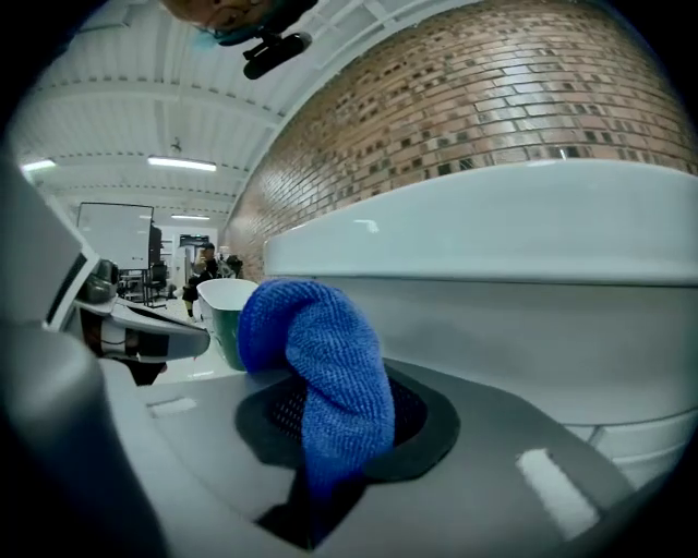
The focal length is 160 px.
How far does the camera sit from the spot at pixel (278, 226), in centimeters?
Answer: ~143.1 cm
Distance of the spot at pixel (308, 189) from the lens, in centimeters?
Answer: ~106.7 cm
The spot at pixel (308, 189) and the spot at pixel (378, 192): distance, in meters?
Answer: ~0.634 m
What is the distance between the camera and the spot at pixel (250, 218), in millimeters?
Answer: ~2272 mm
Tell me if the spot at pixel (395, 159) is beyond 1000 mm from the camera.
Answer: Nope
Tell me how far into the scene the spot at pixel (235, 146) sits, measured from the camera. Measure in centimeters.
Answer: ~210.7 cm
